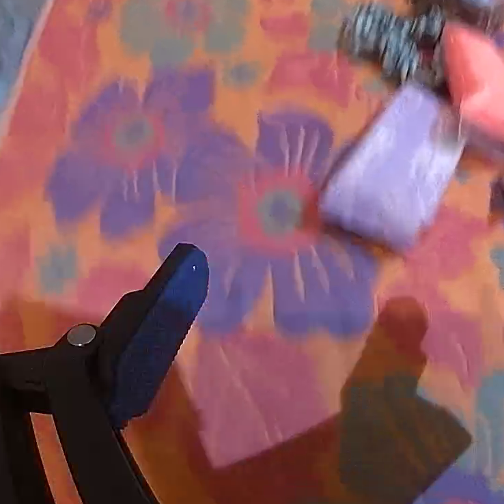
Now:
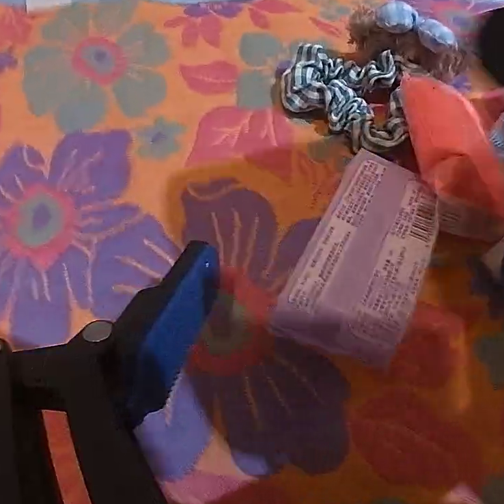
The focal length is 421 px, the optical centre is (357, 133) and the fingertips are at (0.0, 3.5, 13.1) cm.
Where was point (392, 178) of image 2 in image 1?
[428, 108]
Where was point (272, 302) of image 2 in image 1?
[323, 200]
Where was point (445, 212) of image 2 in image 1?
[471, 139]
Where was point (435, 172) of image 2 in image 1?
[463, 103]
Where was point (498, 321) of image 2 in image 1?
out of view
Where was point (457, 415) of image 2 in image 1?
[468, 307]
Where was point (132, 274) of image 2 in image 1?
[211, 175]
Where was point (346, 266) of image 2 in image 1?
[383, 168]
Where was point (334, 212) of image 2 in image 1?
[378, 127]
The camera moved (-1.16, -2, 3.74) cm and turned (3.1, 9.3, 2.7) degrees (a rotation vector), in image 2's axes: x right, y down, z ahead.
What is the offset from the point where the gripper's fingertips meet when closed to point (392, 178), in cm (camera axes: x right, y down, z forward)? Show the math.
Same point in image 1: (428, 108)
Lens distortion: small
With the camera's turn undone = (428, 108) rotated by (-3.1, -9.3, -2.7) degrees = (358, 129)
Parallax in y = 129 - 178 = -49 px
Pixels from centre = 129 - 133 = -4 px
Depth = (focal length * move down - pixels from centre * move ahead) / parallax = (421 * (-2) - (-4) * 3.74) / (-49) = (-842 - (-14.96)) / (-49) = -827.04 / (-49) = 16.9 cm
Right of the camera = (x - centre x) * depth / focal length = (392 - 357) * 16.9 / 421 = 1.4 cm
Down from the camera = (y - centre y) * depth / focal length = (178 - 133) * 16.9 / 421 = 1.8 cm
Offset = (right, down, depth) - fingertips = (1.4, 1.8, 16.9) - (0.0, 3.5, 13.1) = (1.4, -1.7, 3.8) cm
Between the fingers? no
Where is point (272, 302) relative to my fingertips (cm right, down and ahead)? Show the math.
Same point in image 1: (323, 200)
Lens distortion: too large to triangulate
Depth: about 13.8 cm
Right of the camera: about -3.0 cm
Down from the camera: about 6.0 cm
Offset = (right, down, depth) - fingertips = (-3.0, 6.0, 13.8) - (0.0, 3.5, 13.1) = (-3.0, 2.5, 0.7) cm
Between the fingers? no
